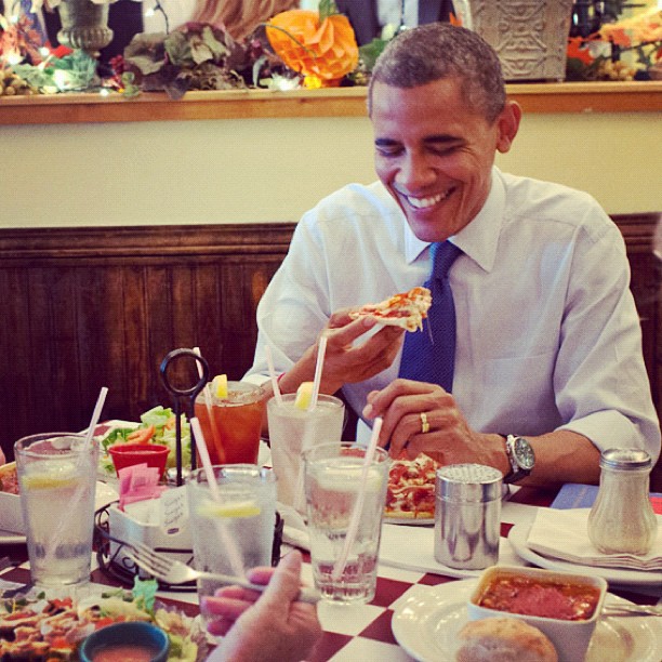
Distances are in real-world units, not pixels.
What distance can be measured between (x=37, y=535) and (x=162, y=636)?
333 millimetres

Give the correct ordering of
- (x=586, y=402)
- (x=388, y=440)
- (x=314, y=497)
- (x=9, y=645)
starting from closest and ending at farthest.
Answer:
(x=9, y=645), (x=314, y=497), (x=388, y=440), (x=586, y=402)

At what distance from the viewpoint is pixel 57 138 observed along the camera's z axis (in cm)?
329

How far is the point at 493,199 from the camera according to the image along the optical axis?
2281 millimetres

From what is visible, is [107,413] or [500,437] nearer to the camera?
[500,437]

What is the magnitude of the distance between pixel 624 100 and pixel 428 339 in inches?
57.0

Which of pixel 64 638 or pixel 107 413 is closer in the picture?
pixel 64 638

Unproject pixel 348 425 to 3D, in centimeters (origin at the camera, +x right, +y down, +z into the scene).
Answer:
(5, 29, 298)

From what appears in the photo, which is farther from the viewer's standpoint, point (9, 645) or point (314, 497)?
point (314, 497)

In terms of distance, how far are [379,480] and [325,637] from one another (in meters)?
0.21

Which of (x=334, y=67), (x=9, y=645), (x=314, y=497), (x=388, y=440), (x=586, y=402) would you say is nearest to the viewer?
(x=9, y=645)

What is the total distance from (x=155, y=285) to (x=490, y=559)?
2.18 metres

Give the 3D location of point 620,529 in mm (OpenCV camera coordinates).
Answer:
(390, 267, 1318)

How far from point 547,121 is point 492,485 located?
2130mm

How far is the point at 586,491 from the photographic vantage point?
5.45ft

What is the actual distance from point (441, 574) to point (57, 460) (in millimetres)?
532

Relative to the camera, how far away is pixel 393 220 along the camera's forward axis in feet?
7.89

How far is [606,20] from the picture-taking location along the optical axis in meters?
3.26

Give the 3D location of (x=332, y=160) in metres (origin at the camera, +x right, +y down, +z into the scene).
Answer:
(0.01, -0.56, 3.23)

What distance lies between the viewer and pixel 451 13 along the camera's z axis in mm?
3213

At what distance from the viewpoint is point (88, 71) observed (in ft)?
10.8

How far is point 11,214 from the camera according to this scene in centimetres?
334

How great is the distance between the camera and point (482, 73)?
81.9 inches
